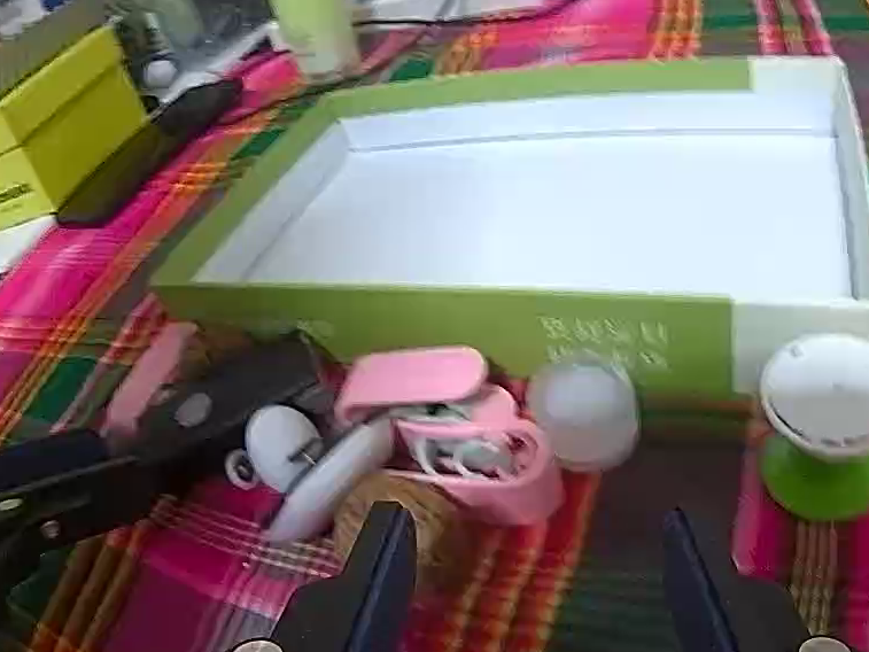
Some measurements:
width of the white ball in scene - 1.0 in
the white ball at (586, 413) to the pink clip holder at (463, 431) dist - 1.2 in
